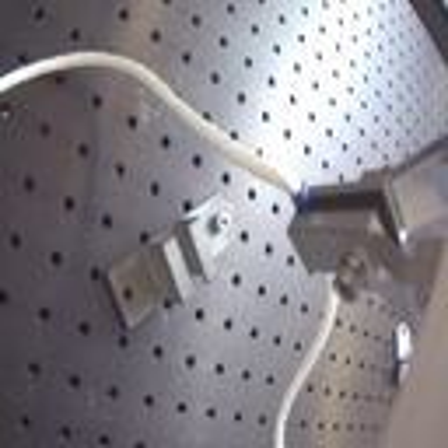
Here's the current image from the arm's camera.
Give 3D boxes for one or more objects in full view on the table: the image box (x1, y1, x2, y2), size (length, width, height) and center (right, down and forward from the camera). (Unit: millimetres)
- metal bracket: [108, 196, 234, 329], [93, 30, 29], [-22, 13, 221] mm

